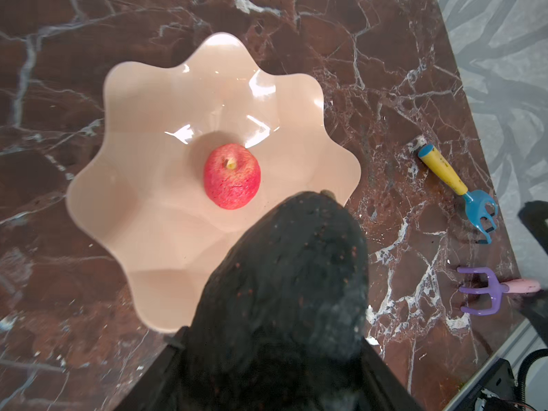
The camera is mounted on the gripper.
Question: To land on the bowl near column 184, row 109, should the red apple move up or down on screen?
Answer: up

Question: Does the red apple measure wider than 2.7 cm? (yes/no)
Answer: yes

Question: Please say which way the bowl near column 184, row 109 must be moved horizontally for it to be centred in this photo.
Answer: right

